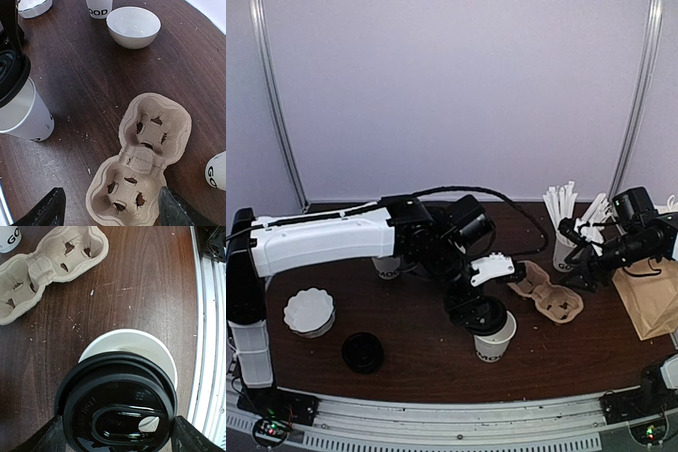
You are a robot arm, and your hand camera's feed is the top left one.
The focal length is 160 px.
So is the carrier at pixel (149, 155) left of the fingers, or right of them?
right
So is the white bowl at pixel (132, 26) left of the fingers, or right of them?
right
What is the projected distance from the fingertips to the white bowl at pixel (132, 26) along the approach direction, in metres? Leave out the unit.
0.339
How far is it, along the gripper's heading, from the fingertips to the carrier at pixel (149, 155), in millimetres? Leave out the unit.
111
